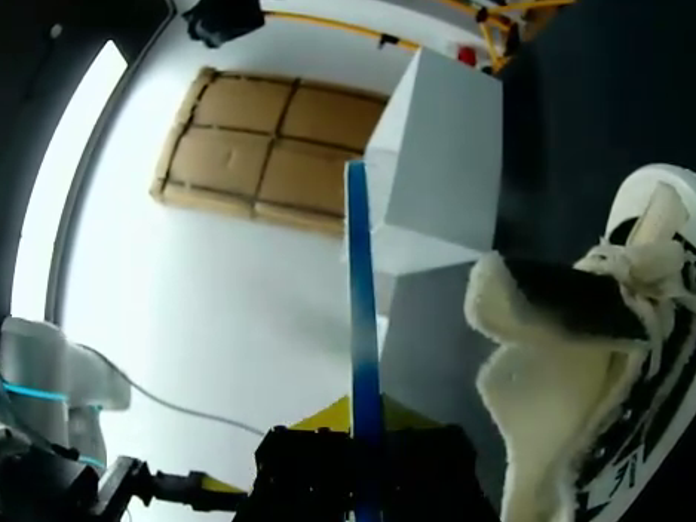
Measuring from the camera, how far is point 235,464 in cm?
135.6

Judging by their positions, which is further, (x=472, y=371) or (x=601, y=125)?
(x=472, y=371)

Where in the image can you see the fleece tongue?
(548,381)

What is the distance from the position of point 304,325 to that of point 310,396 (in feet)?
1.198

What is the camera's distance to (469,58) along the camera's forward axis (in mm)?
1693

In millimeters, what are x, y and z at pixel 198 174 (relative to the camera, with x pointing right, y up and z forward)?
(-736, 435, 1383)

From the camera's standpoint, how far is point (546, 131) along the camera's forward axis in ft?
0.924

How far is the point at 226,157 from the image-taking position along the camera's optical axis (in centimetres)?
141.0

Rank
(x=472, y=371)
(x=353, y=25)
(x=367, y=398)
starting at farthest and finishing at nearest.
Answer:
(x=353, y=25) > (x=472, y=371) > (x=367, y=398)

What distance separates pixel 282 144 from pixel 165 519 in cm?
226.4

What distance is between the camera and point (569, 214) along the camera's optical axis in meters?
0.234

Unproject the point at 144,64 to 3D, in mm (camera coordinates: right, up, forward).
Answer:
(-1454, 1423, 1552)

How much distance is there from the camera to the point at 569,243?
0.229 m

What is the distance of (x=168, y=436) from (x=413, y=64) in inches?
74.20

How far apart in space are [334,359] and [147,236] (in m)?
1.189

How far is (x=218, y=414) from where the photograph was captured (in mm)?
1381

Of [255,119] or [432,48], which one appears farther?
[432,48]

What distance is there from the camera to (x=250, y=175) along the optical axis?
1416 millimetres
